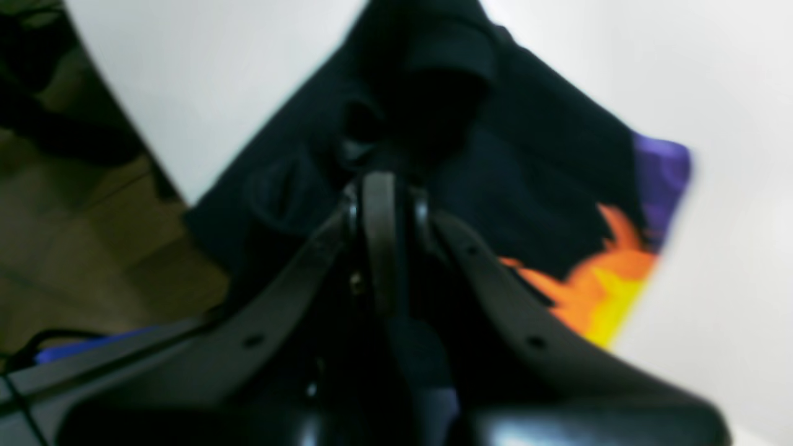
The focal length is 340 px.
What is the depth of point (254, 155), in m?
0.17
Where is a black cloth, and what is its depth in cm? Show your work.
Position in the image: (430, 95)
Edge pixels: (237, 158), (625, 126)
Size in the image = sqrt((625 - 237)**2 + (158 - 126)**2) = 389 px
Actual size ~ 19.3 cm
Depth = focal length * actual size / size in the image = 340 * 19.3 / 389 = 16.9 cm
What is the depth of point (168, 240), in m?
0.88
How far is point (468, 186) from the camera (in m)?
0.17
